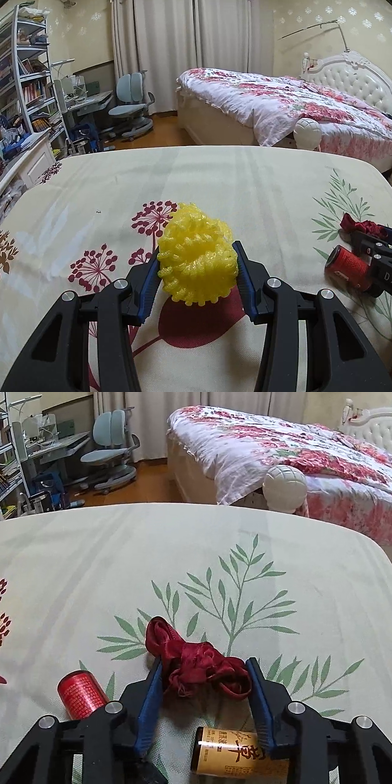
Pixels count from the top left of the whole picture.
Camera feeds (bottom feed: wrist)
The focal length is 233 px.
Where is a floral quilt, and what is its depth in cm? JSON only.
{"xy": [299, 451], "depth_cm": 48.6}
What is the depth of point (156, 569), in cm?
18.6
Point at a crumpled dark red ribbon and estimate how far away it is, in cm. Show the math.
Pixel: (202, 665)
Edges: (178, 695), (207, 641)
Span in the image = √((207 − 178)² + (695 − 641)²) = 61 px
Physical span ≈ 3.0 cm
Depth = focal length × physical span ÷ span in the image = 233 × 3.0 ÷ 61 = 11.5 cm
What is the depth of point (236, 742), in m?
0.09
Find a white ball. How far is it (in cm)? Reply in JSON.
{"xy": [285, 490], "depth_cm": 39.6}
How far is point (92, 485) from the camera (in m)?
1.88
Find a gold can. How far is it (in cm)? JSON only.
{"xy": [228, 755], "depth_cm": 8.2}
